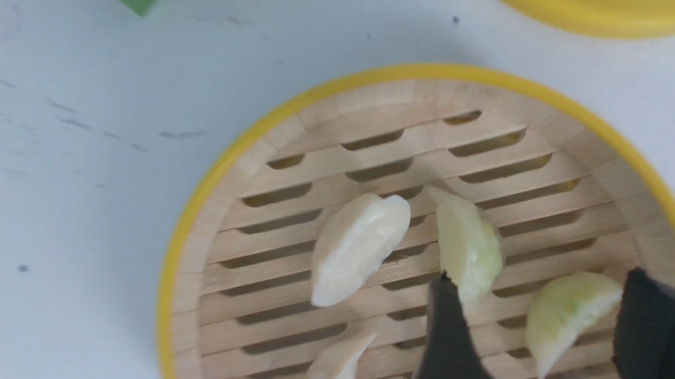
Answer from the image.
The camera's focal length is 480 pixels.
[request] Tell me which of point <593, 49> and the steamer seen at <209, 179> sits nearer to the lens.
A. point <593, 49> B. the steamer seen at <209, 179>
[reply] B
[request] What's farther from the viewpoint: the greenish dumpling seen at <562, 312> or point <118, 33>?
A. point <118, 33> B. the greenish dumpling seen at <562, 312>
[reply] A
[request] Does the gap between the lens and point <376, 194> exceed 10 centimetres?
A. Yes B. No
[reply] A
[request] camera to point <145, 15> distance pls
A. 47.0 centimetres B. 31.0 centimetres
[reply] B
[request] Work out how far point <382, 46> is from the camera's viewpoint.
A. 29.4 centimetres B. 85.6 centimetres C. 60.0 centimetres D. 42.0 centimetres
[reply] A
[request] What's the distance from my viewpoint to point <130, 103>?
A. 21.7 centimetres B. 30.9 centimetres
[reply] B
